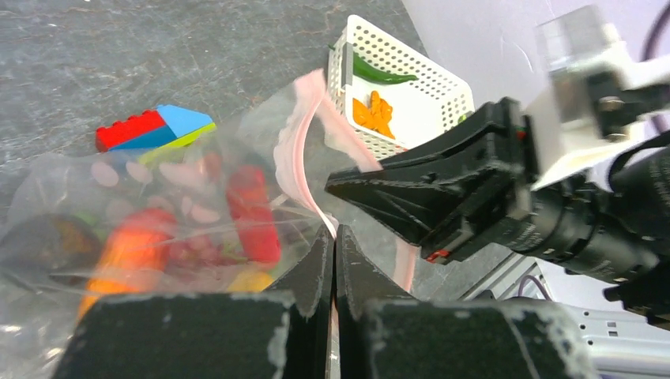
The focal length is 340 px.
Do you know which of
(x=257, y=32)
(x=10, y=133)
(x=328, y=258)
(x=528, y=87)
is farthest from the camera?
(x=528, y=87)

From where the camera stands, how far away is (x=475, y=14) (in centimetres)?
72.5

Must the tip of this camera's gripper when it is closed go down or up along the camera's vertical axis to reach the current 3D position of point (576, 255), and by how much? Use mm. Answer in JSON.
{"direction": "down", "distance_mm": 21}

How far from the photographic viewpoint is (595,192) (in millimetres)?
200

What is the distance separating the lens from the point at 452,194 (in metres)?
0.201

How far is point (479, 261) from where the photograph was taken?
25.69 inches

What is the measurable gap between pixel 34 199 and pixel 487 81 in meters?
0.775

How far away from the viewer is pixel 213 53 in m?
0.465

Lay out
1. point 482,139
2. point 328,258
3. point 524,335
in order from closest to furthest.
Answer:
point 524,335 < point 328,258 < point 482,139

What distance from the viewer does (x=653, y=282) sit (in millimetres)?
214

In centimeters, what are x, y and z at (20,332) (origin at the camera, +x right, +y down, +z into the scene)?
(-26.3, 11.7, 27.9)

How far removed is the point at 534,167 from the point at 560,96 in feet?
0.131

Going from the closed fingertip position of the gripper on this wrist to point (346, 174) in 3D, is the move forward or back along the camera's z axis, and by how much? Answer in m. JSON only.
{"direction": "forward", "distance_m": 0.088}

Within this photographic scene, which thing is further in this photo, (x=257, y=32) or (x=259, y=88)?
(x=257, y=32)

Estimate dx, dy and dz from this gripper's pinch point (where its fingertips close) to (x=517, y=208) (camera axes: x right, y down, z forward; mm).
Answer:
(90, -9, 20)

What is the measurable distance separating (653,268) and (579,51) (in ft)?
0.529

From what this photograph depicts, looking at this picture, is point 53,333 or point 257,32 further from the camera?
point 257,32

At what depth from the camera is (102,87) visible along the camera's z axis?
1.222 feet

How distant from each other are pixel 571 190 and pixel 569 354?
0.201 m

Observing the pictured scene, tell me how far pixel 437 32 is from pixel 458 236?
0.725m

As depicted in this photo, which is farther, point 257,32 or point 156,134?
point 257,32

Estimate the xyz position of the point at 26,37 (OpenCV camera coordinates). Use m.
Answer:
(-0.321, -0.157, 0.347)

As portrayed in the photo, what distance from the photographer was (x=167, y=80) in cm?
41.6

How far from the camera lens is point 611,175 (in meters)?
0.200

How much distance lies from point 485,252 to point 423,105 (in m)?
0.319

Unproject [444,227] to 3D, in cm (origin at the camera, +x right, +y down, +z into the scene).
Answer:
(6.7, 2.3, 21.9)

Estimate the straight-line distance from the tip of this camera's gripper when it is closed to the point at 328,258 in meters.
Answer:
0.045
